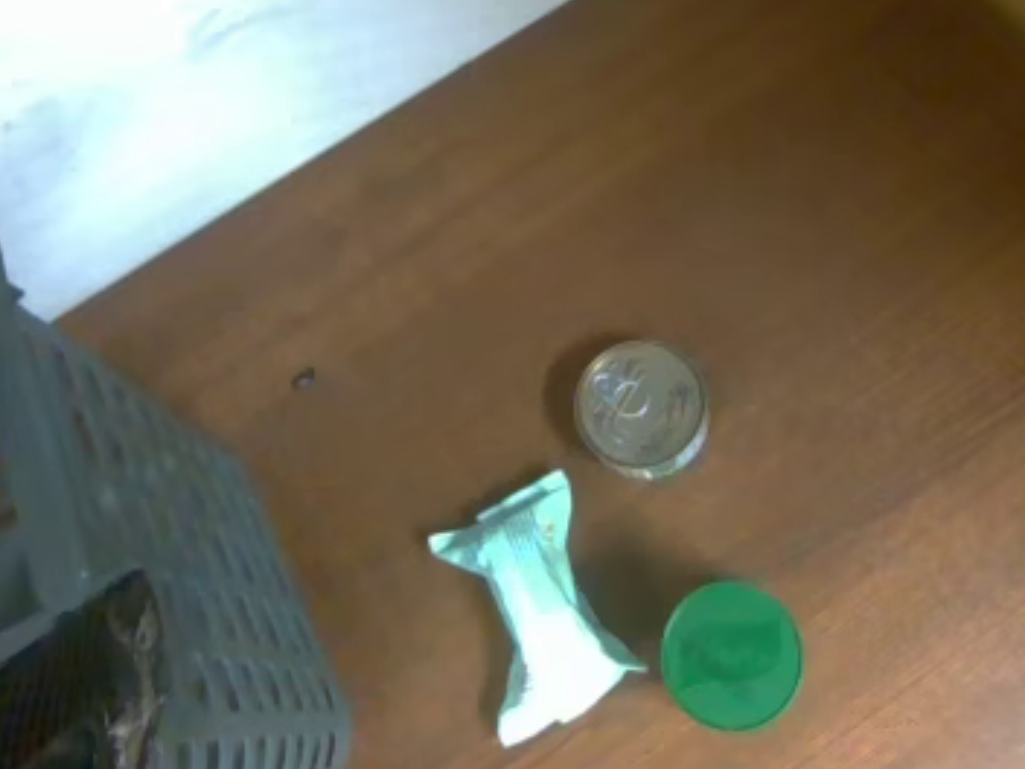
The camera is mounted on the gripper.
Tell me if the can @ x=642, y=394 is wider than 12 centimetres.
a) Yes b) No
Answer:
b
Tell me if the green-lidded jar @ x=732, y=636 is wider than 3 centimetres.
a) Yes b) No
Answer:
a
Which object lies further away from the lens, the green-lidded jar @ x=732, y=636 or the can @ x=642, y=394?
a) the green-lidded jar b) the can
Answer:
b
